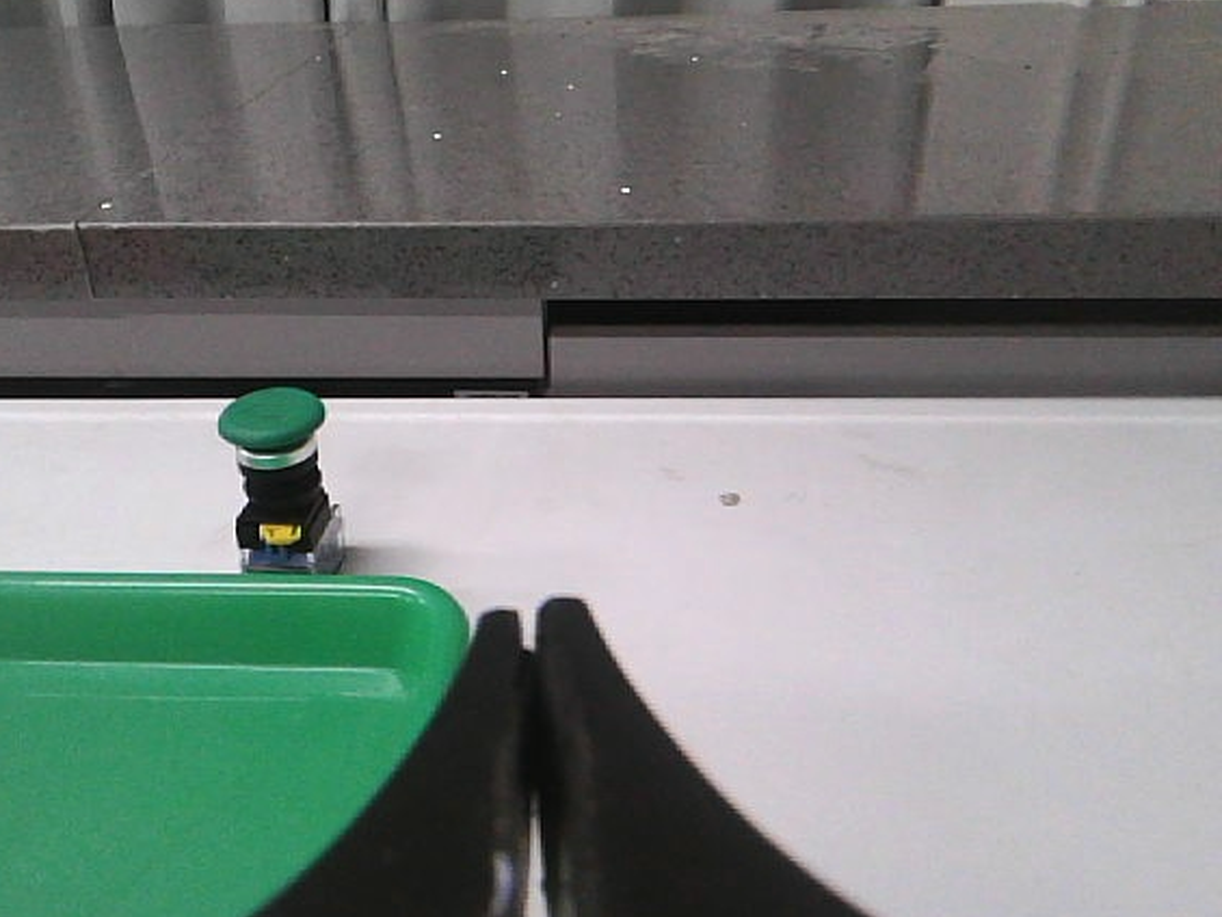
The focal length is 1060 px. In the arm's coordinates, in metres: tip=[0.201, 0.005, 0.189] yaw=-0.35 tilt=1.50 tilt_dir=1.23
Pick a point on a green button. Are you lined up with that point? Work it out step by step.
Green button: pixel (277, 418)
Going straight down, the gripper lands: below the picture
Offset right in the picture ≈ -0.102 m
Offset up in the picture ≈ 0.252 m
Picture right, in the arm's axes = (cos(yaw), sin(yaw)) = (cos(-0.35), sin(-0.35)) = (0.939, -0.343)
Picture up, in the arm's axes = (-sin(yaw), cos(yaw)) = (0.343, 0.939)
Move = offset right * picture right + offset up * picture up = -0.102 * (0.939, -0.343) + 0.252 * (0.343, 0.939) = (-0.009, 0.272) m
New position = tip + move = (0.201, 0.005) + (-0.009, 0.272) = (0.192, 0.277) m
Distance to move = sqrt((-0.009)^2 + 0.272^2) = 0.272 m
Lined up (within 0.02 m)? 0.272 >= 0.02, so no
